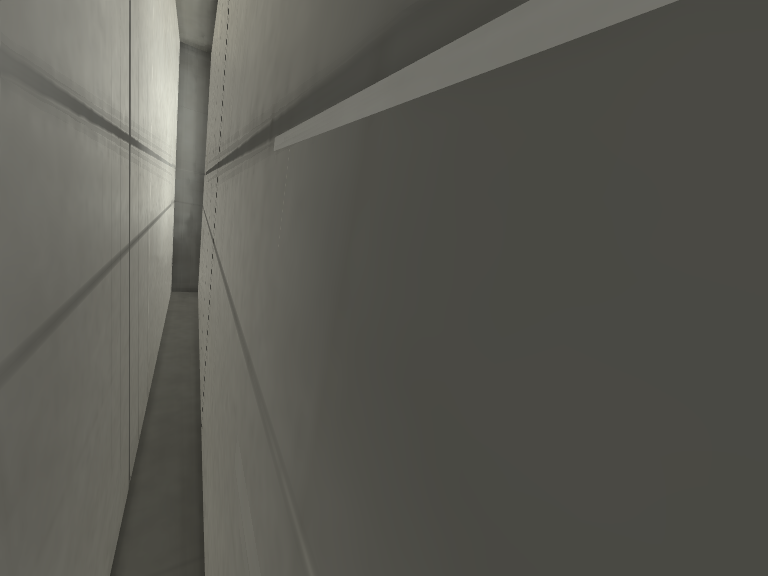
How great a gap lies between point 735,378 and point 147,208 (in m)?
2.05

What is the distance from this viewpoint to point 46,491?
54.6cm

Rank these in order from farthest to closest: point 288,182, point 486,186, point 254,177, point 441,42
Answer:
point 254,177, point 288,182, point 441,42, point 486,186

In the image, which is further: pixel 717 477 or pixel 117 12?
pixel 117 12

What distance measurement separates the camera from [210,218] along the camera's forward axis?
1.97 m

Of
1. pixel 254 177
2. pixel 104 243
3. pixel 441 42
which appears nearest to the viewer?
pixel 441 42

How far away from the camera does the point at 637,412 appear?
0.07 m

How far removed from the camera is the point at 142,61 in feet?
4.08

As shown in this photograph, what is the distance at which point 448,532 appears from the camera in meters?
0.12

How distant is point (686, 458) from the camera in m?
0.07

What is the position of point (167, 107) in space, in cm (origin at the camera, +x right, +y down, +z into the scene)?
(-169.2, -141.1, 232.5)

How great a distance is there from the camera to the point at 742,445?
0.198 ft

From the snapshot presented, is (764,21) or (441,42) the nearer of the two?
(764,21)

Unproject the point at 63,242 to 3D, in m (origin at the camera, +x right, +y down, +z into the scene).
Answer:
(-0.610, -0.087, 0.566)

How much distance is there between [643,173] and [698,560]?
0.292 feet

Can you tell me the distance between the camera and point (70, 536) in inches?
26.74

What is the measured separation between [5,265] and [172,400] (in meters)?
2.05

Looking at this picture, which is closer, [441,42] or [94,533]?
[441,42]

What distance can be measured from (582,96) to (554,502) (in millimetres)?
122

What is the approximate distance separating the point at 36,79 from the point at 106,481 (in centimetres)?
116.6

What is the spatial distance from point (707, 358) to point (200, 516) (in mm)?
1889

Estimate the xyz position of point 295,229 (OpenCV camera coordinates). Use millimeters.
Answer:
(-98, -65, 329)

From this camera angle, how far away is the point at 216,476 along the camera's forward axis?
3.096ft
